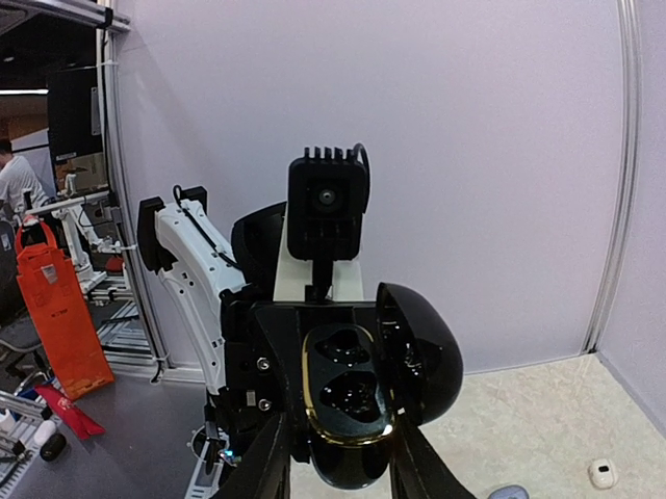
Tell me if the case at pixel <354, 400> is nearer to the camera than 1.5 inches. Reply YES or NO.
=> NO
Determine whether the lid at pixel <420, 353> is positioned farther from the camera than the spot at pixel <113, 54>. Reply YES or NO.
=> NO
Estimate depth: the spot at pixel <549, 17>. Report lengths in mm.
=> Around 473 millimetres
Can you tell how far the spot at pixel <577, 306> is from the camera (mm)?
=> Around 677 millimetres
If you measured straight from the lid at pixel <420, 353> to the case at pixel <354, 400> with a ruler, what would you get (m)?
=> Around 0.021 metres
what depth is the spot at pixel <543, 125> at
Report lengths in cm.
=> Around 54.9 centimetres
